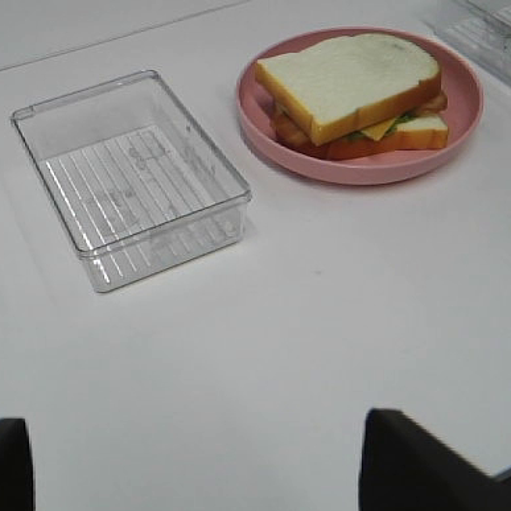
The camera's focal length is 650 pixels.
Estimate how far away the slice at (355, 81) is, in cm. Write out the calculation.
Real size ≈ 13.2 cm
Edges: (282, 104), (433, 58)
Size in pixels = √((433 − 282)² + (104 − 58)²) = 158 px
Distance = focal length × real size ÷ size in pixels = 650 × 13.2 ÷ 158 = 54.3 cm
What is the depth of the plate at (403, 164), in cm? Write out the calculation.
Real size ≈ 20.4 cm
Edges: (238, 106), (482, 106)
Size in pixels = 482 − 238 = 244 px
Distance = focal length × real size ÷ size in pixels = 650 × 20.4 ÷ 244 = 54.3 cm
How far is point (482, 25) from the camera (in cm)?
63.7
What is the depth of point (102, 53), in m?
0.695
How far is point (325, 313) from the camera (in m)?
0.451
